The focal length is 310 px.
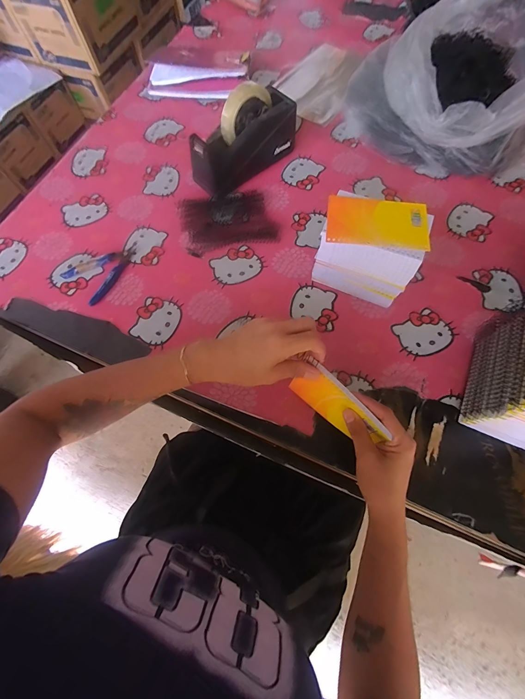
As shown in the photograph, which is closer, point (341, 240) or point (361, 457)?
point (361, 457)

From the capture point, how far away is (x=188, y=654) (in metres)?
0.205

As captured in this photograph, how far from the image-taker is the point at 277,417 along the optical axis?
43.9 cm

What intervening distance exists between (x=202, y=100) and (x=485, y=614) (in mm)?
1799

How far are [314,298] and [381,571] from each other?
14.51 inches

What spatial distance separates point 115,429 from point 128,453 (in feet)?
0.376

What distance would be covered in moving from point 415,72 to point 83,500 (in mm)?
1584

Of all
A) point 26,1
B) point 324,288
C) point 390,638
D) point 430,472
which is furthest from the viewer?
point 26,1

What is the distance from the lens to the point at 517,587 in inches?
45.10

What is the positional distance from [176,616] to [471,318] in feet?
1.726

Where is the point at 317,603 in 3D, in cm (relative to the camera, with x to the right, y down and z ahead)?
(8.6, 39.6, 48.6)

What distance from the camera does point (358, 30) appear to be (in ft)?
2.660

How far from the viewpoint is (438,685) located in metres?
1.042

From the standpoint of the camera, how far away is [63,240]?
0.565m

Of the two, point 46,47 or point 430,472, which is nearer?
point 430,472

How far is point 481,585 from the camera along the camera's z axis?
108.3cm

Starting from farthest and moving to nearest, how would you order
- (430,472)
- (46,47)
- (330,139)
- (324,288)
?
(46,47) > (330,139) > (324,288) > (430,472)

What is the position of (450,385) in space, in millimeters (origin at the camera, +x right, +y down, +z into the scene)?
(271, 52, 451)

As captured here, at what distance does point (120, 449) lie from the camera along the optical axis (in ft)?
4.258

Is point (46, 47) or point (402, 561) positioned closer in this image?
point (402, 561)

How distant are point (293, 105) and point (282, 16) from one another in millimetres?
537

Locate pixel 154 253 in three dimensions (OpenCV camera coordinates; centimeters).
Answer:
(-19.1, -16.9, 54.9)

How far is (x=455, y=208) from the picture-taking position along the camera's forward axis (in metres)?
0.573
